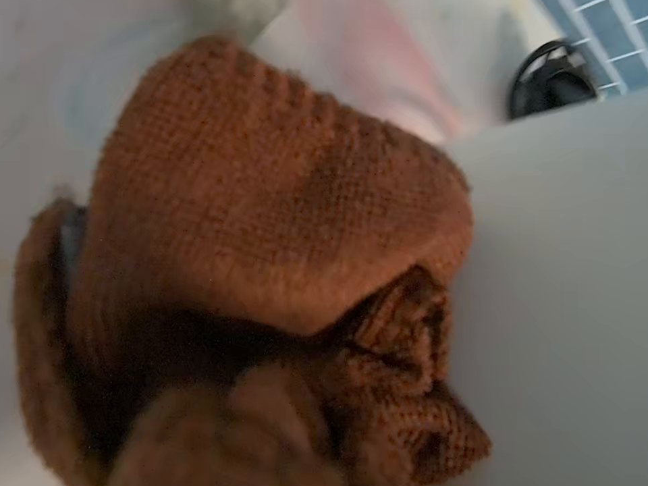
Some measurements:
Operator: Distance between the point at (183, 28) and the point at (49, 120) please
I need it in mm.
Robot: Roughly 63 millimeters in a straight line.
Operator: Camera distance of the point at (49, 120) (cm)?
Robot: The camera is 14 centimeters from the point at (49, 120).
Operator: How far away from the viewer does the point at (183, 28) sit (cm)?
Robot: I'd estimate 17 centimeters.
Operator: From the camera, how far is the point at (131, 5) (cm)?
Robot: I'd say 16 centimeters.
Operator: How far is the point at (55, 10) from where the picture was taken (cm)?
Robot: 14 centimeters from the camera.
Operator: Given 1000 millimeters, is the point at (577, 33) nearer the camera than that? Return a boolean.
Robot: true
